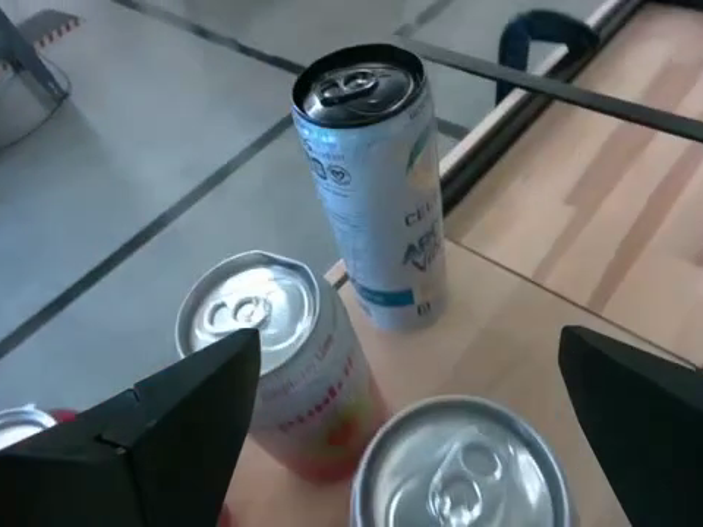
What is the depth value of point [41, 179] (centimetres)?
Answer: About 214 centimetres
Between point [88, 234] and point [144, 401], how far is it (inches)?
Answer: About 79 inches
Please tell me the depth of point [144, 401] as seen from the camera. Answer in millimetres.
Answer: About 70 millimetres
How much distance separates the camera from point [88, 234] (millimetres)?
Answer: About 1837 millimetres
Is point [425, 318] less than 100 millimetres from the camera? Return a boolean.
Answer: False
